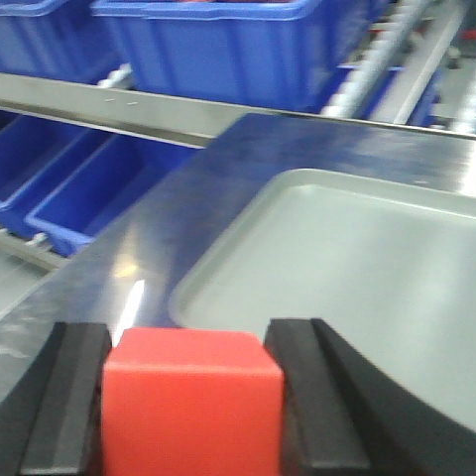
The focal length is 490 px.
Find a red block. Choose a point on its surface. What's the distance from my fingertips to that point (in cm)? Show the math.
Where the fingertips would meet: pixel (188, 344), depth: about 12.0 cm
Red block: pixel (192, 397), depth: about 8.9 cm
Forward = object depth - fingertip depth = 8.9 - 12.0 = -3.1 cm
Right of the fingertips: about 0.1 cm
Down from the fingertips: about 0.2 cm
Distance = sqrt(forward^2 + right^2 + down^2) = sqrt((-3.1)^2 + 0.1^2 + 0.2^2) = 3.1 cm
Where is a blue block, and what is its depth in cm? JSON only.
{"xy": [124, 169], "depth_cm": 144.7}
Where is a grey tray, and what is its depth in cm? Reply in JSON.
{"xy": [398, 263], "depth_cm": 41.3}
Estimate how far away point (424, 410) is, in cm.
7.8
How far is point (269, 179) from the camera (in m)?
0.540
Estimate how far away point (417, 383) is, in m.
0.331
